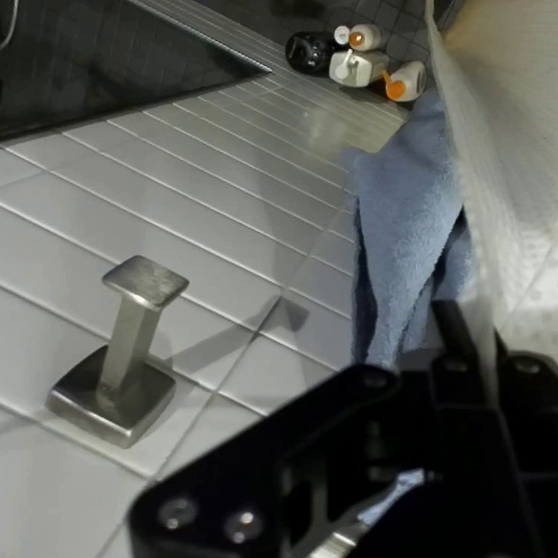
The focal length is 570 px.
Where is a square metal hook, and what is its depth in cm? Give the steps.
Position in the image: (129, 356)
Opposite edges: (93, 433), (169, 270)
Apparent size = √((169 - 93)² + (433 - 270)²) = 180 px
True size ≈ 9.7 cm
Distance = focal length · true size / apparent size = 570 · 9.7 / 180 = 30.7 cm
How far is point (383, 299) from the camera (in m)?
0.332
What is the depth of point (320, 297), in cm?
50.1
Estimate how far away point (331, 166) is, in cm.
82.6
